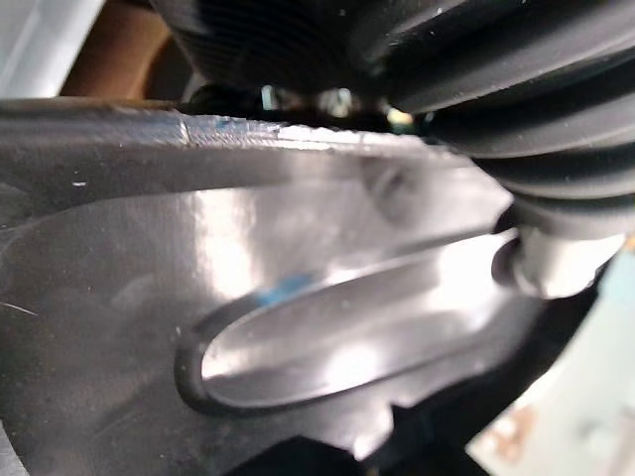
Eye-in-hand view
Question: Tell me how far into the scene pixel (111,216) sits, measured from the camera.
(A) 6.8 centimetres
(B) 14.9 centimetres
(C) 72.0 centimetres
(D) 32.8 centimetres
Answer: (A) 6.8 centimetres

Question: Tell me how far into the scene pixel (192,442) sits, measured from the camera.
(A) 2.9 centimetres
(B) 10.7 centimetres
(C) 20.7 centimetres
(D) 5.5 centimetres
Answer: (B) 10.7 centimetres

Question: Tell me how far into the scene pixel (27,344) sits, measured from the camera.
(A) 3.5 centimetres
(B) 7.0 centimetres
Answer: (B) 7.0 centimetres

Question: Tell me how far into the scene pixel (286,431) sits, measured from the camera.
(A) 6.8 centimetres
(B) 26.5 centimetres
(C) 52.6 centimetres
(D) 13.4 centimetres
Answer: (D) 13.4 centimetres

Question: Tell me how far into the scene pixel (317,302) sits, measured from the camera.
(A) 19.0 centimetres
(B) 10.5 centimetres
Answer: (B) 10.5 centimetres

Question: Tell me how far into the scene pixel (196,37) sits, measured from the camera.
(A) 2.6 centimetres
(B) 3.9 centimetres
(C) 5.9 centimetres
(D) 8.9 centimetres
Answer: (C) 5.9 centimetres

